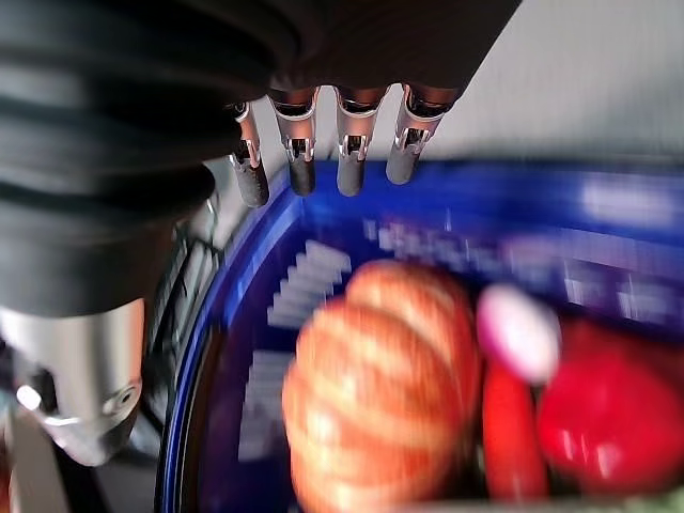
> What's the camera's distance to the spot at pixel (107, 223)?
approximately 0.048 m
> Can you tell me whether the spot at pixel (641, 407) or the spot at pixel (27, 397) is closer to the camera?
the spot at pixel (27, 397)
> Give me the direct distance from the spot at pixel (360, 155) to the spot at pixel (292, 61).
approximately 0.096 m
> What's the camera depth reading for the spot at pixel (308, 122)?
approximately 0.141 m
